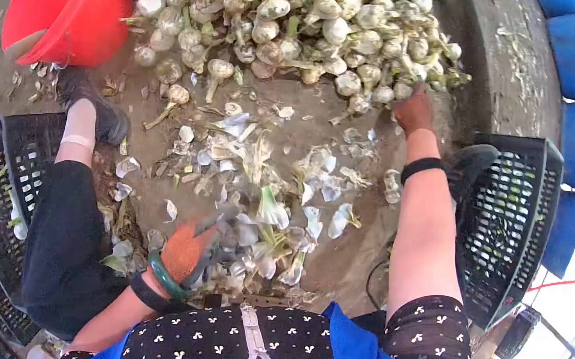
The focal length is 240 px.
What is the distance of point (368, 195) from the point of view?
1.796ft

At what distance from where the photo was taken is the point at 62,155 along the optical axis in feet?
0.88

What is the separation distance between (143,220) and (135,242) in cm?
6.6

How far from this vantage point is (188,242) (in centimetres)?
26.0

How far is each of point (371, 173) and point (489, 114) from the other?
1.351 ft

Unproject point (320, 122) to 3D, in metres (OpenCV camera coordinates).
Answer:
(0.070, -0.118, 0.486)

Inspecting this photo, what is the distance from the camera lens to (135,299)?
0.22 meters

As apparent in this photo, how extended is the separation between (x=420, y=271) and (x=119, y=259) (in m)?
0.60

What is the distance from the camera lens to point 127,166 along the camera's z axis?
1.416 feet

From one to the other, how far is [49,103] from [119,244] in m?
0.42

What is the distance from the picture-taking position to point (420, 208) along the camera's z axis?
0.29 m

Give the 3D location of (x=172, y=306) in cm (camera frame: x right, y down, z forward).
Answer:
(-14.7, 17.2, 26.1)

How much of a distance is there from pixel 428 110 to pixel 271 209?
0.37 m

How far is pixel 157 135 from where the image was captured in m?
0.44

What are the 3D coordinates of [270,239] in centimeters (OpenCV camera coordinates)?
(-3.3, 12.4, 48.2)

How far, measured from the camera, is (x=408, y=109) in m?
0.39

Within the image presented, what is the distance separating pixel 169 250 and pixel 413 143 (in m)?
0.40

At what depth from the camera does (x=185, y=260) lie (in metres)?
0.25
